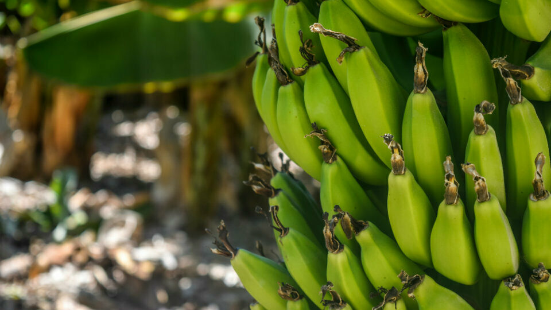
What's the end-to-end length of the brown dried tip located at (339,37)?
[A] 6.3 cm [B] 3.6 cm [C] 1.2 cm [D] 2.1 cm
B

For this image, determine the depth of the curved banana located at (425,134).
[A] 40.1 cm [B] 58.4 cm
B

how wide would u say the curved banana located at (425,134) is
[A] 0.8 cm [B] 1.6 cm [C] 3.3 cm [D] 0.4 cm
C

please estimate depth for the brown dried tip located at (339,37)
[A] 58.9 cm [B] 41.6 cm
A

